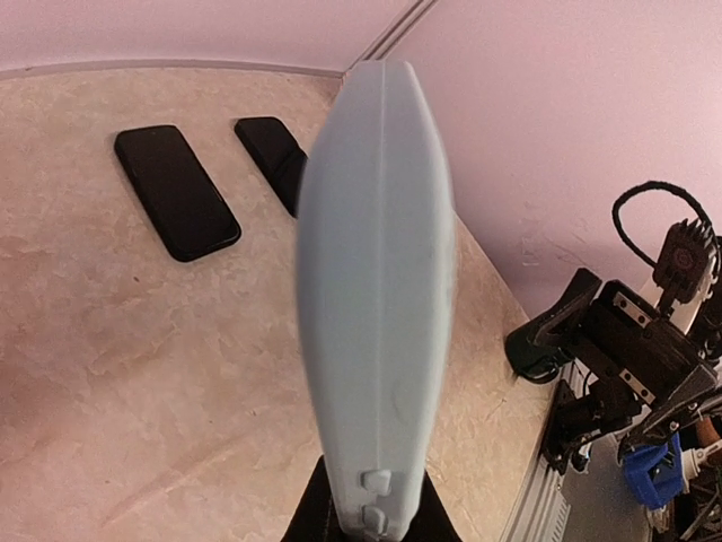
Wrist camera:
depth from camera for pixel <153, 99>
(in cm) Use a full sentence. Pixel <153, 99> appears at a camera distance of 37.9cm.
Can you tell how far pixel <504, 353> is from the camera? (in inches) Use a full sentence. The range from the camera to pixel <504, 353> is 22.7in.
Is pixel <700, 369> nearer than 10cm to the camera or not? no
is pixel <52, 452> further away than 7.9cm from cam yes
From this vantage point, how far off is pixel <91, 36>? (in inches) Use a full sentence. Relative to the camera, pixel <91, 36> sits at a depth of 12.7in.
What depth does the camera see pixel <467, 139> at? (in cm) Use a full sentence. Relative to the camera, pixel <467, 139> sits at a depth of 74.4cm.
